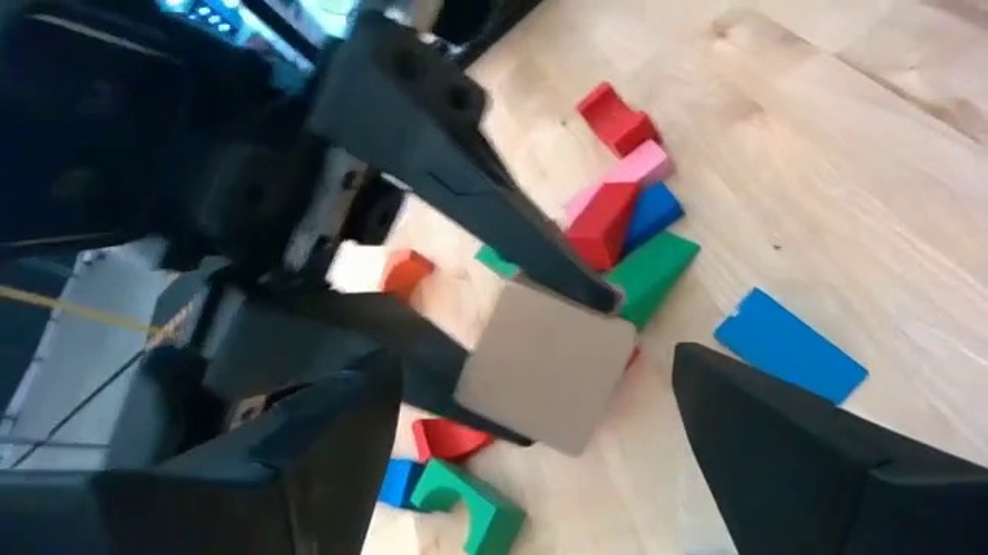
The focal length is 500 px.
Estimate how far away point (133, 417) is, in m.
0.131
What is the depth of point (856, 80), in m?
0.286
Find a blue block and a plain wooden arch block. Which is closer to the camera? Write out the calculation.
Blue block: pixel (777, 344), depth: about 23.6 cm
Plain wooden arch block: pixel (544, 370), depth: about 10.3 cm
Comparison: 10.3 < 23.6
Closer: plain wooden arch block
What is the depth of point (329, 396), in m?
0.078
